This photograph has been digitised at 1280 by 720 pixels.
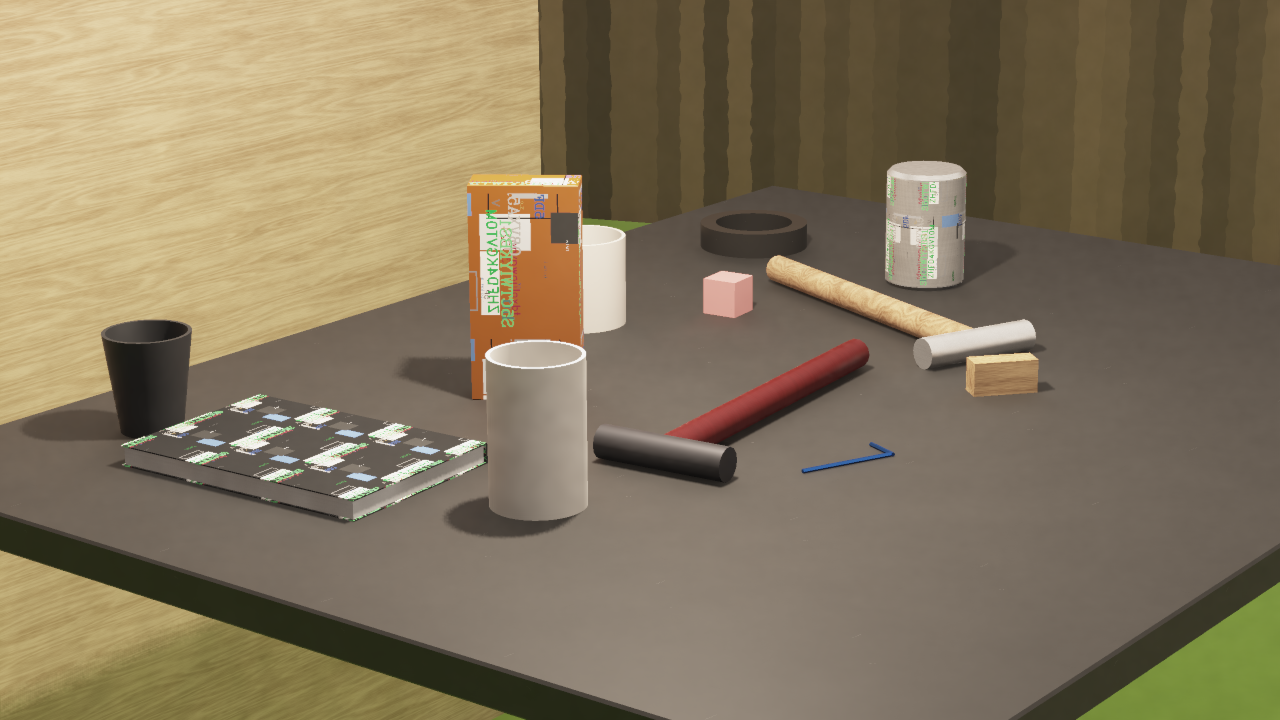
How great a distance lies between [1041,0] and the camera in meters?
5.32

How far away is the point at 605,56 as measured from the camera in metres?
5.66

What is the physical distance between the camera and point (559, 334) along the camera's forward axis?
7.060ft

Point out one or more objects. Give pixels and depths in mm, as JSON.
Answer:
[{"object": "hammer", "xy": [725, 420], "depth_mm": 2049}, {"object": "book", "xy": [306, 456], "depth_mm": 1984}]

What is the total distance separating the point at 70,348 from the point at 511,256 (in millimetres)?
661

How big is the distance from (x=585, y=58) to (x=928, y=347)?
3512 millimetres

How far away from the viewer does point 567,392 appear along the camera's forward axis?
6.152 ft

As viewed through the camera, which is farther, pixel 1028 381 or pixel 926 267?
pixel 926 267

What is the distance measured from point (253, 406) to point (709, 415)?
36.3 cm

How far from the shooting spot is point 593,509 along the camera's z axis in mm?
1916

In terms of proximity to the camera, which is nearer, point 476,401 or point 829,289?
point 476,401

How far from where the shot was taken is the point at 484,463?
6.606 feet

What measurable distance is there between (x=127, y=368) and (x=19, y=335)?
54.0cm

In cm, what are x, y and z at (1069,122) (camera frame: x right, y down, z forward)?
(86.3, -47.7, 536.6)

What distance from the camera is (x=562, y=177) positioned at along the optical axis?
2145mm

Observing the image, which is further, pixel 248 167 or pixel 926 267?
pixel 248 167

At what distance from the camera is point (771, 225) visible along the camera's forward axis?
269.4 centimetres

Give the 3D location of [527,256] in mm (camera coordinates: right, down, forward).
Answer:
(-90, -83, 2135)
